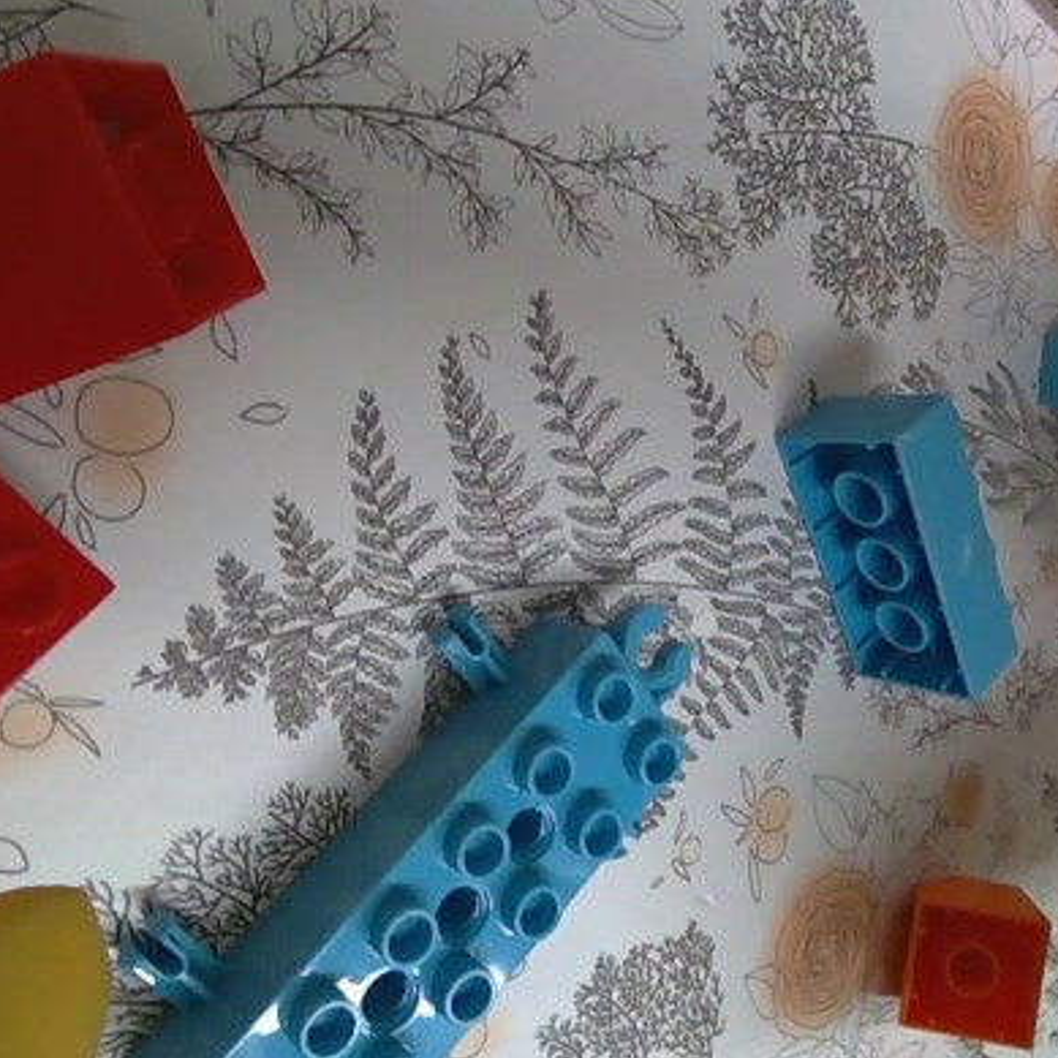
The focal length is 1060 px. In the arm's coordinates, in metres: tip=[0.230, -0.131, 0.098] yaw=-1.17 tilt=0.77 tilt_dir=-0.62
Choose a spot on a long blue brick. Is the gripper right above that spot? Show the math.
Long blue brick: pixel (300, 1048)
Where the gripper would land: (264, 736)
Offset right in the image ≈ -0.005 m (measured in the arm's xy plane; from this camera angle, the point appears right of the landing spot)
Offset up in the image ≈ -0.039 m
Image right, in the arm's axes = (cos(yaw), sin(yaw)) = (cos(-1.17), sin(-1.17)) = (0.390, -0.921)
Image up, in the arm's axes = (-sin(yaw), cos(yaw)) = (0.921, 0.390)
Move = offset right · image right + offset up · image up = -0.005 · (0.390, -0.921) + (-0.039) · (0.921, 0.390) = (-0.038, -0.011) m
New position = tip + move = (0.230, -0.131) + (-0.038, -0.011) = (0.192, -0.142) m
Length of the move = √((-0.038)² + (-0.011)²) = 0.040 m
Lined up (within 0.02 m)? 0.040 ≥ 0.02, so no
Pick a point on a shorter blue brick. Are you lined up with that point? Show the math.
Shorter blue brick: pixel (885, 490)
Where the gripper would land: (264, 736)
Offset right in the image ≈ 0.119 m
Offset up in the image ≈ 0.034 m
Image right, in the arm's axes = (cos(yaw), sin(yaw)) = (cos(-1.17), sin(-1.17)) = (0.390, -0.921)
Image up, in the arm's axes = (-sin(yaw), cos(yaw)) = (0.921, 0.390)
Move = offset right · image right + offset up · image up = 0.119 · (0.390, -0.921) + 0.034 · (0.921, 0.390) = (0.078, -0.096) m
New position = tip + move = (0.230, -0.131) + (0.078, -0.096) = (0.308, -0.227) m
Length of the move = √(0.078² + (-0.096)²) = 0.124 m
Lined up (within 0.02 m)? 0.124 ≥ 0.02, so no
